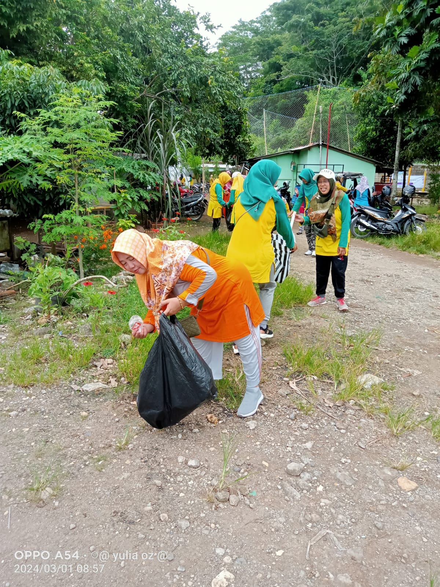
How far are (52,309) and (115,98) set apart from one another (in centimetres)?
579

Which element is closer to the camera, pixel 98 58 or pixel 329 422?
pixel 329 422

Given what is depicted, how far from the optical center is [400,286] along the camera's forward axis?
5711 mm

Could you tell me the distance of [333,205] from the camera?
3982 millimetres

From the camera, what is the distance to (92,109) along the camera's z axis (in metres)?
4.56

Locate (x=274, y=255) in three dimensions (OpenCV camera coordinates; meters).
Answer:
(0.45, -0.31, 3.31)

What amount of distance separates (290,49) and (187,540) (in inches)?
1523

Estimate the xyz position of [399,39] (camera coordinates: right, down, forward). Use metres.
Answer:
(1.94, -2.76, 4.36)

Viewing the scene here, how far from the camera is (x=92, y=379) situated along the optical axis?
9.98 ft

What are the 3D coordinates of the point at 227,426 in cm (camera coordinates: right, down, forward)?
(5, 84, 253)

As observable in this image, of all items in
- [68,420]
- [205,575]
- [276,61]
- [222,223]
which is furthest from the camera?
[276,61]

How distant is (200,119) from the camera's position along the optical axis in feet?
32.1

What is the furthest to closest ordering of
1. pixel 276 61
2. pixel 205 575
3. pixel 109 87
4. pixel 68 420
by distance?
pixel 276 61, pixel 109 87, pixel 68 420, pixel 205 575

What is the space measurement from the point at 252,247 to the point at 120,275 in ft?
8.09

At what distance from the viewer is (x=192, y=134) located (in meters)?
9.57

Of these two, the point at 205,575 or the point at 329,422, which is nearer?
the point at 205,575

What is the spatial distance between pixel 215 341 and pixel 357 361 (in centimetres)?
133

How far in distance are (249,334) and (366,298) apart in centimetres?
316

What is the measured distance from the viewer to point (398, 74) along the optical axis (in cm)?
481

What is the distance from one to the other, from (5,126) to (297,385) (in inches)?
217

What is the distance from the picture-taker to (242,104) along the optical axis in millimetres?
12305

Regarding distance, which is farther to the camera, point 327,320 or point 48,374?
point 327,320

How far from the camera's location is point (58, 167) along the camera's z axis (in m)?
5.03
